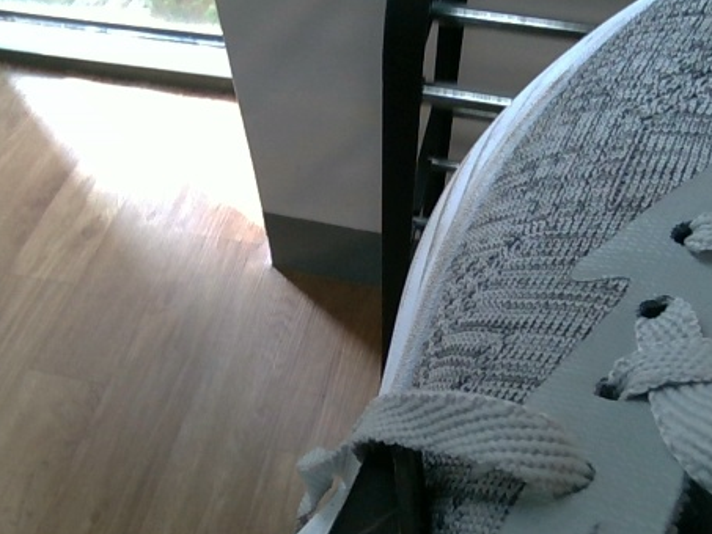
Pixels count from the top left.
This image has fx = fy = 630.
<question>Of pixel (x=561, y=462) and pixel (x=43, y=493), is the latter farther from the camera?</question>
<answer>yep</answer>
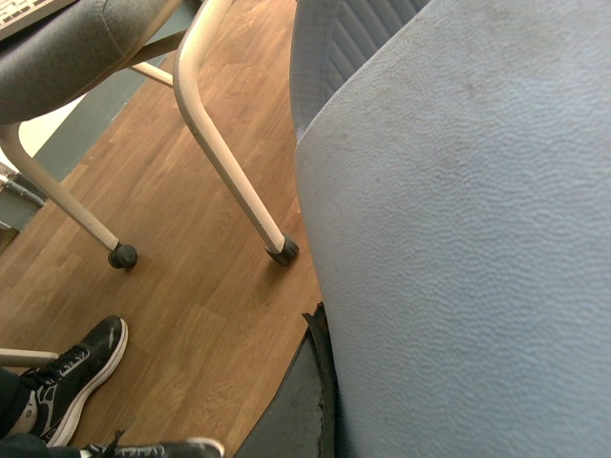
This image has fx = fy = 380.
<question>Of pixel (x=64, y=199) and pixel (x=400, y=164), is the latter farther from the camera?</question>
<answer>nope</answer>
